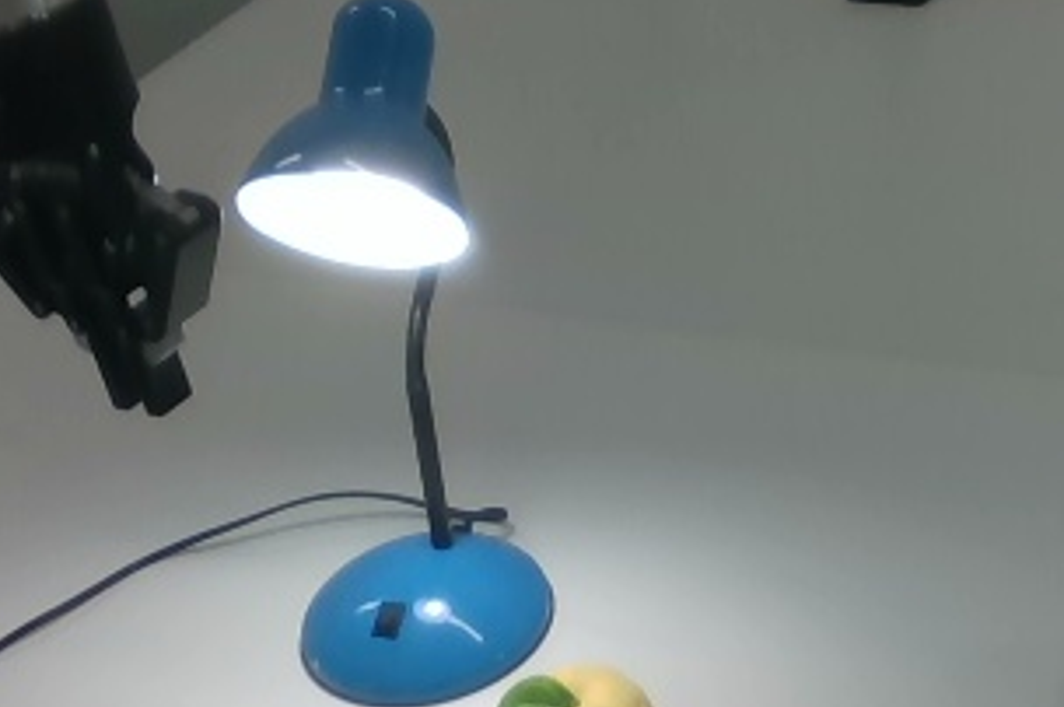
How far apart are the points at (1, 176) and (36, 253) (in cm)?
3.3
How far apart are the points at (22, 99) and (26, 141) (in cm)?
1.7
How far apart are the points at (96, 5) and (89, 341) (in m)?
0.146
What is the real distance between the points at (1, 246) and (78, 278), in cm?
3.8
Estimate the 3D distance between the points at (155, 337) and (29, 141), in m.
0.102
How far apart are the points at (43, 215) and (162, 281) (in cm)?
6.1
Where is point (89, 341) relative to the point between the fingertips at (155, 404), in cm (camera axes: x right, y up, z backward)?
-2.3, 2.6, 1.9
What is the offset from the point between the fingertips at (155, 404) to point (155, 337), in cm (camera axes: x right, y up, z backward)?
0.8, 2.7, 3.4
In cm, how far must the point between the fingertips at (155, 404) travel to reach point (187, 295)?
6.4
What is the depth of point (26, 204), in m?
0.837
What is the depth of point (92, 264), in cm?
83.7
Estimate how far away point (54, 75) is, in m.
0.789
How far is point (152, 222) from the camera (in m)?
0.823
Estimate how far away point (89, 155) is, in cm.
81.5
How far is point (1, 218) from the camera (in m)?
0.873
